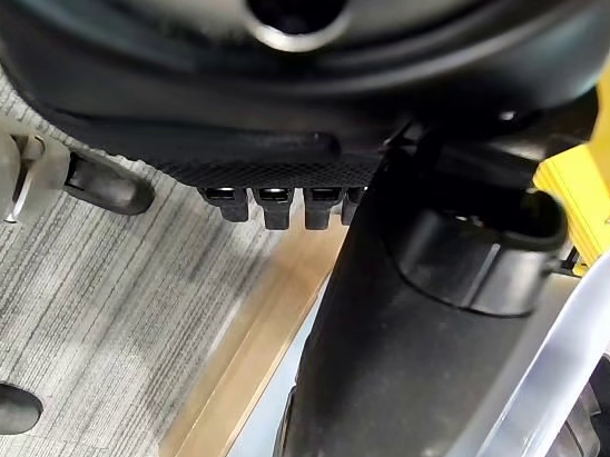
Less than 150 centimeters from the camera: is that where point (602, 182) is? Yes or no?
Yes
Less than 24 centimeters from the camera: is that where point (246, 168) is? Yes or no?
Yes
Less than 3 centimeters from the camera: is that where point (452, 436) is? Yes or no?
No
